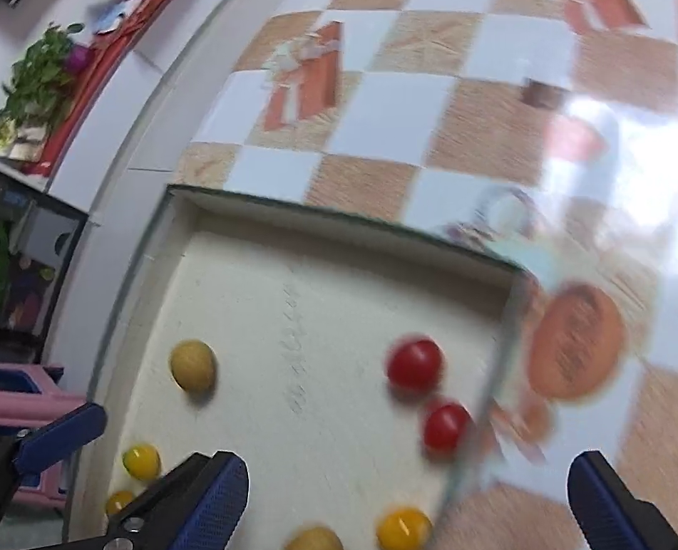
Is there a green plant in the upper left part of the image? Yes, a green plant is visible in the upper left.
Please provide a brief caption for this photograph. Small round produce rests in a shallow box on a checkered surface, viewed from a robot's gripper.
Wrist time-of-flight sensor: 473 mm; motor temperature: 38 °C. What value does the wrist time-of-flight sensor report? The wrist time-of-flight sensor reports 473 mm.
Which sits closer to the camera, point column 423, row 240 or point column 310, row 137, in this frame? Point column 423, row 240.
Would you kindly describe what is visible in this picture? The picture shows a shallow, light-coloured box containing small red, yellow and brownish round items, set on a brown-and-white checkered surface, with dark gripper fingers at the lower edge and a green plant in the upper left.
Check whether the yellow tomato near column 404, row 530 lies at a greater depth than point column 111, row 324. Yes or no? No.
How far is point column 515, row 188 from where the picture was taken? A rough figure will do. Approximately 20 centimeters.
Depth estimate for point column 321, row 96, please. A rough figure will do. Approximately 27 centimeters.
